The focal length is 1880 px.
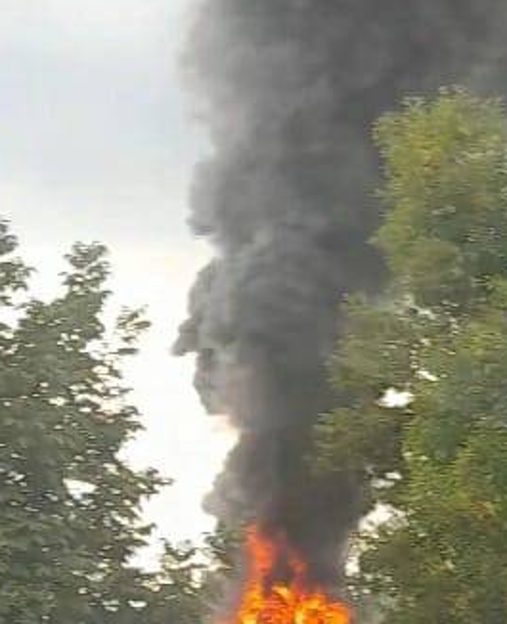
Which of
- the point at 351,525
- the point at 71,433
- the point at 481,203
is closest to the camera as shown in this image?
the point at 71,433

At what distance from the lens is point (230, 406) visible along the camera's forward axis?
108 feet

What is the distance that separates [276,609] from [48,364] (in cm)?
1643

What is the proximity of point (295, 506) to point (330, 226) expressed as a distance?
479 cm

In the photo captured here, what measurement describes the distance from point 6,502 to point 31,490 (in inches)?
14.7

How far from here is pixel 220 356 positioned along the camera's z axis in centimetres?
3315

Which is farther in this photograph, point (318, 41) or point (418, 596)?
point (318, 41)

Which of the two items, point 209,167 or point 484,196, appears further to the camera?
point 209,167

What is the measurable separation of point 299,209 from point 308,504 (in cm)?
500

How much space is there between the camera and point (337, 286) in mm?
31452

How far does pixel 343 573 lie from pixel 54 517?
16057 mm

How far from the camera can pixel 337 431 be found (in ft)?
70.6

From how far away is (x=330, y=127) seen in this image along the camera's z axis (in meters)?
31.3

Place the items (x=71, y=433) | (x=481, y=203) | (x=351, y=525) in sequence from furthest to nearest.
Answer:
1. (x=351, y=525)
2. (x=481, y=203)
3. (x=71, y=433)

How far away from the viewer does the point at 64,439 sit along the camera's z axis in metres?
15.8

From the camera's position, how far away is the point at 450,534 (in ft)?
57.5

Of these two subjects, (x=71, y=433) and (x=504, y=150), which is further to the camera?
(x=504, y=150)

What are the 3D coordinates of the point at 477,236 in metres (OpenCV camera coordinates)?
(2.25, -0.76, 18.81)

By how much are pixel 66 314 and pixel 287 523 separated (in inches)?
634

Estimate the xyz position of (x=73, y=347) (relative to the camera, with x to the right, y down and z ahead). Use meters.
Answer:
(-1.56, 0.31, 16.41)

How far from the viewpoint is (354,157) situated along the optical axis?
1227 inches

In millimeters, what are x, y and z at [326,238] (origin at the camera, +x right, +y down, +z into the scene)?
(1216, -1232, 31457)

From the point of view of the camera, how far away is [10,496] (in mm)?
15497
